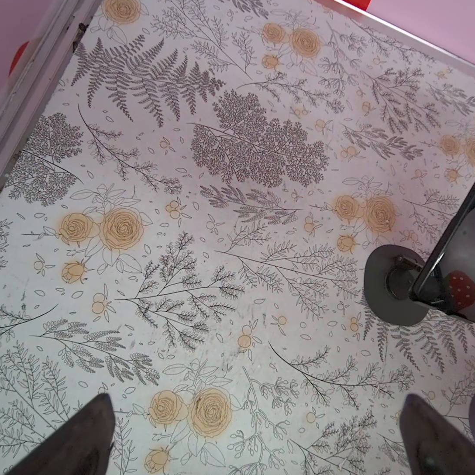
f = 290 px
If the robot turns its camera a little to the left, does the round-based stand at (391, 274) move toward the middle of the view?
=> no
Starting from the middle of the photo, should the arm slide left or right to touch the round-based stand at (391, 274)?
=> right
